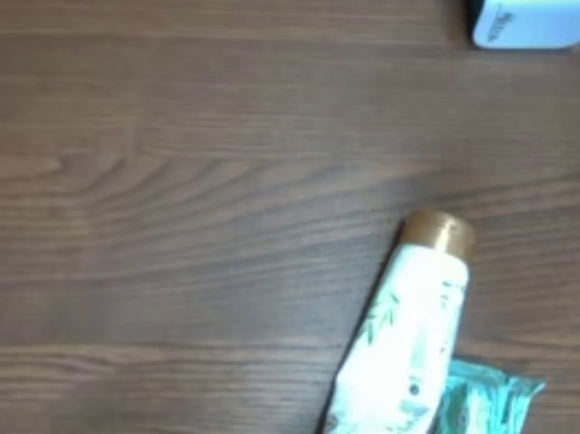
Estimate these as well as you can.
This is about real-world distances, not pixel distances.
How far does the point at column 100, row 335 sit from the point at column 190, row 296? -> around 6.0 centimetres
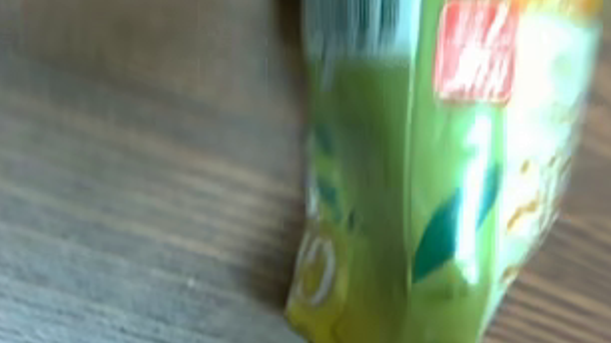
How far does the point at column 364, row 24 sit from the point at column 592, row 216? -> around 10.5 centimetres
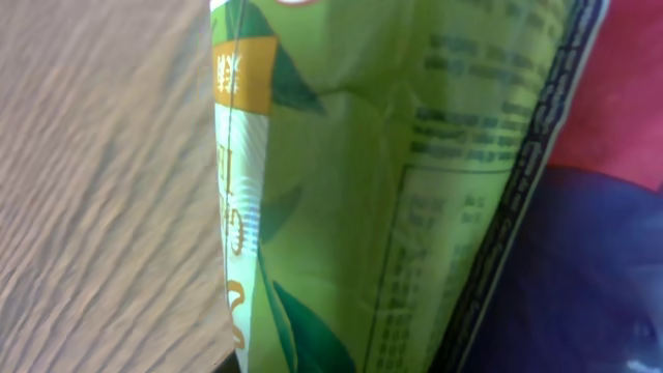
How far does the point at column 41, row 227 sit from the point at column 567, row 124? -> around 19.2 centimetres
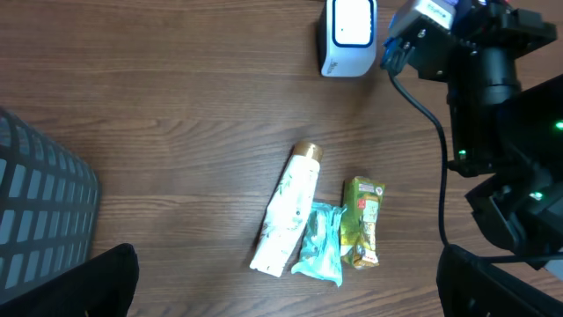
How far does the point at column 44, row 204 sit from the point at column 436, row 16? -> around 40.5 centimetres
